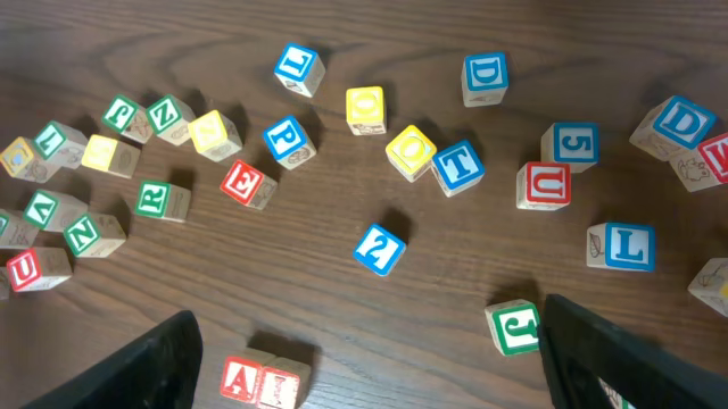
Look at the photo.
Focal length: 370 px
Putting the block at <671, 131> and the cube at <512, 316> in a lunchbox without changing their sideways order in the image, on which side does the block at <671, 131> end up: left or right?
right
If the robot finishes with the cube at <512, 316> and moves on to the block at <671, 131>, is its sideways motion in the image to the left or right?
right
